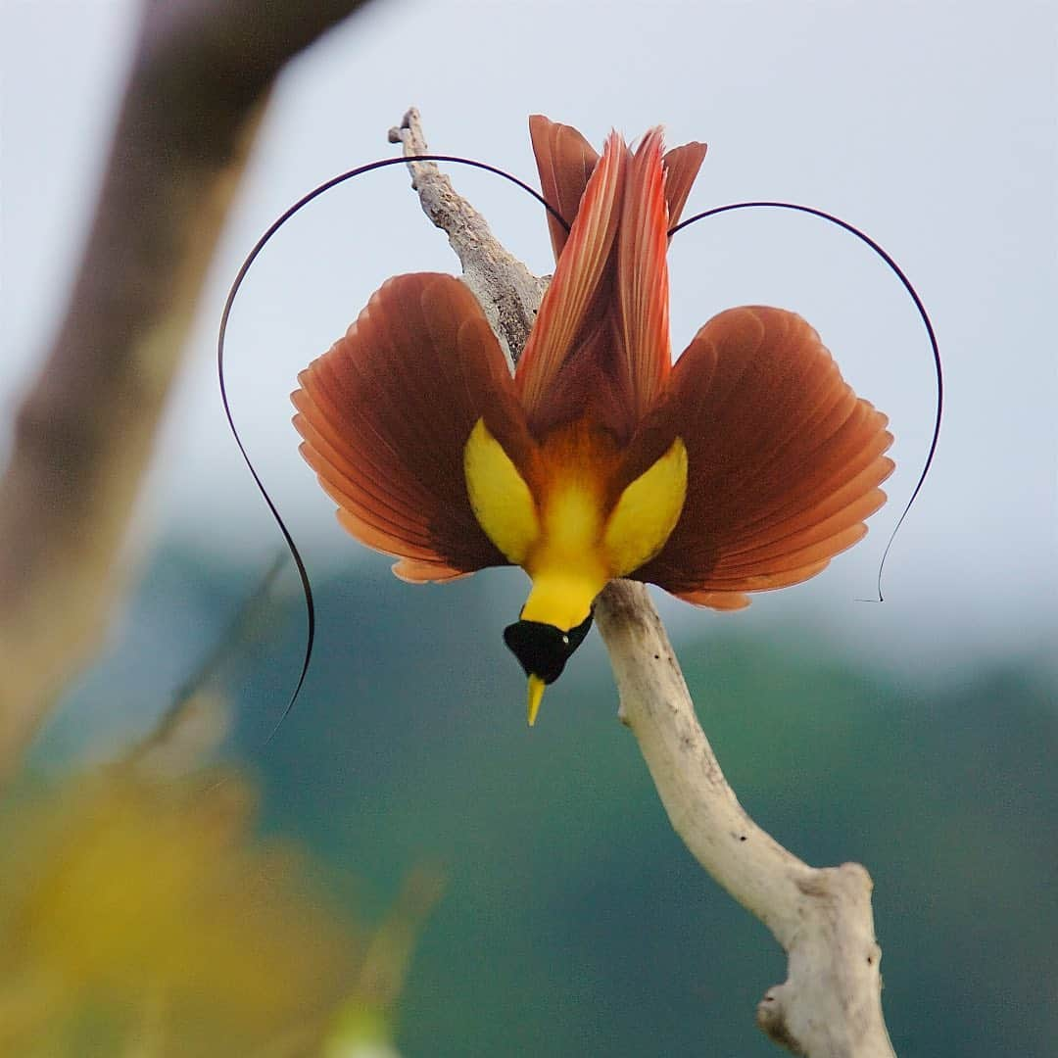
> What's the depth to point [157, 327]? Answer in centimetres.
approx. 61.7 cm
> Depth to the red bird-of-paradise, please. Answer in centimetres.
approx. 93.8 cm
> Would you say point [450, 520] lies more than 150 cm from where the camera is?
no
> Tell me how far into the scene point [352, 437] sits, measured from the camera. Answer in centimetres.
approx. 95.8 cm
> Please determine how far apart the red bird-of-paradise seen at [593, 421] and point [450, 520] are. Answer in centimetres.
approx. 8.8 cm
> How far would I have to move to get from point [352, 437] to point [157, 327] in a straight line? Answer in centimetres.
approx. 34.3 cm
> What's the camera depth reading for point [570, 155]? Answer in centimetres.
approx. 102.7 cm
